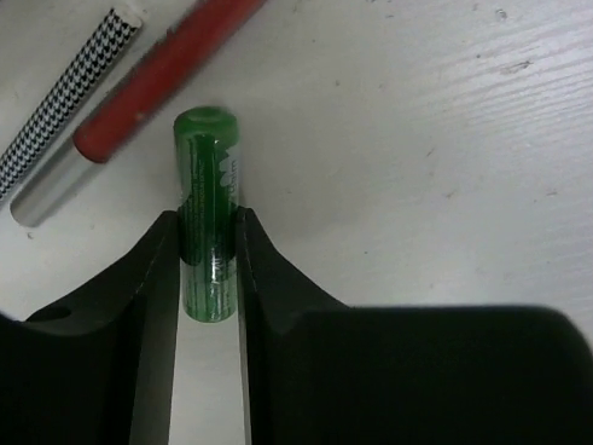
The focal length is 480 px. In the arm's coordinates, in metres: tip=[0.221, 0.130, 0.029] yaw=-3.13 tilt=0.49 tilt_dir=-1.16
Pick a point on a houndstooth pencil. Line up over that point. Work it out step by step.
Houndstooth pencil: pixel (116, 30)
Going straight down, the gripper lands at: (210, 220)
Gap right in the picture ≈ -0.024 m
Gap up in the picture ≈ 0.057 m
Picture right, in the arm's axes = (cos(yaw), sin(yaw)) = (cos(-3.13), sin(-3.13)) = (-1.000, -0.012)
Picture up, in the arm's axes = (-sin(yaw), cos(yaw)) = (0.012, -1.000)
Move = gap right × picture right + gap up × picture up = -0.024 × (-1.000, -0.012) + 0.057 × (0.012, -1.000) = (0.025, -0.057) m
New position = tip + move = (0.221, 0.130) + (0.025, -0.057) = (0.246, 0.073) m
Length of the move = √(0.025² + (-0.057)²) = 0.062 m
Lined up to begin with (within 0.02 m)? 0.062 ≥ 0.02, so no
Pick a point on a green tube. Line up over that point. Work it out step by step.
Green tube: pixel (204, 129)
Going straight down, the gripper lands at: (210, 220)
Gap right in the picture ≈ 0.001 m
Gap up in the picture ≈ 0.033 m
Picture right, in the arm's axes = (cos(yaw), sin(yaw)) = (cos(-3.13), sin(-3.13)) = (-1.000, -0.012)
Picture up, in the arm's axes = (-sin(yaw), cos(yaw)) = (0.012, -1.000)
Move = gap right × picture right + gap up × picture up = 0.001 × (-1.000, -0.012) + 0.033 × (0.012, -1.000) = (-0.001, -0.033) m
New position = tip + move = (0.221, 0.130) + (-0.001, -0.033) = (0.220, 0.097) m
Length of the move = √((-0.001)² + (-0.033)²) = 0.033 m
Lined up to begin with (within 0.02 m)? 0.033 ≥ 0.02, so no
